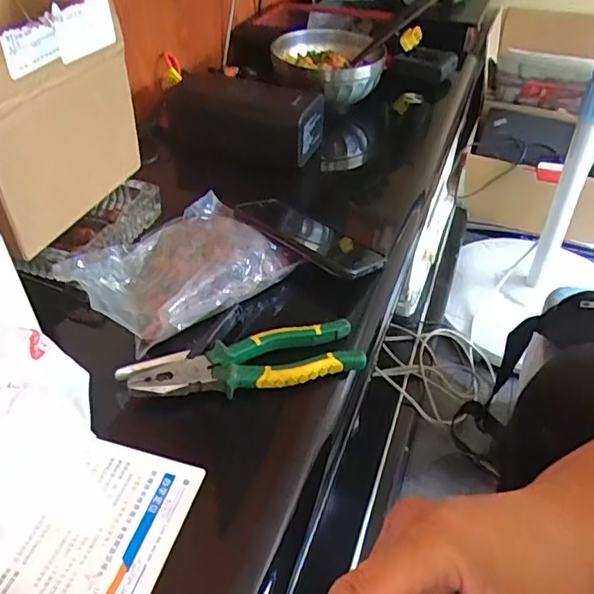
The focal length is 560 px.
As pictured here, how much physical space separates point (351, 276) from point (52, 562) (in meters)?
0.333

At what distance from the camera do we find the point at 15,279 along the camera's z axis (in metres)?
0.439

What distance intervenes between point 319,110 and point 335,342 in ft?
1.237

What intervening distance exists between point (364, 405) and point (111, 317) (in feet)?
1.602

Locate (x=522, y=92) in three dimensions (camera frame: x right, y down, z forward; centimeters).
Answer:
(48.8, -44.3, 121.1)

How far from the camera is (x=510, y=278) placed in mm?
1056

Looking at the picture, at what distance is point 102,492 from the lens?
395 millimetres

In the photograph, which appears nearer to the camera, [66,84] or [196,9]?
[66,84]

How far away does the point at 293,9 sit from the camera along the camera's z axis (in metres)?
1.214

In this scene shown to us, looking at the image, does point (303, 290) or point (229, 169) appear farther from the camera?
point (229, 169)

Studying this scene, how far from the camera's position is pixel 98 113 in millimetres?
555

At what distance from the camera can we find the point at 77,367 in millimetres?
429

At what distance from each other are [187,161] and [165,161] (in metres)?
0.037

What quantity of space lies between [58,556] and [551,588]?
0.976ft

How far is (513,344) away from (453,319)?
13.06 inches

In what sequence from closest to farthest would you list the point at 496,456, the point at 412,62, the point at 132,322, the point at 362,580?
the point at 362,580 < the point at 132,322 < the point at 496,456 < the point at 412,62

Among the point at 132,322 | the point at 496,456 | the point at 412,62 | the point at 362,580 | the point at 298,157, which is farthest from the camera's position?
the point at 412,62

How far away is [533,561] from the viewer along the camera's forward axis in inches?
8.47

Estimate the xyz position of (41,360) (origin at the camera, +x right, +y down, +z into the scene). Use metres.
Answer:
(-0.189, 0.047, 0.414)

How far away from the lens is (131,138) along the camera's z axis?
0.611 metres

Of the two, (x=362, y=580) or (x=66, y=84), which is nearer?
(x=362, y=580)

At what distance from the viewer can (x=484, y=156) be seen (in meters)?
1.169

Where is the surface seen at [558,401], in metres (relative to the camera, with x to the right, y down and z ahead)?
(0.198, 0.079, 0.424)
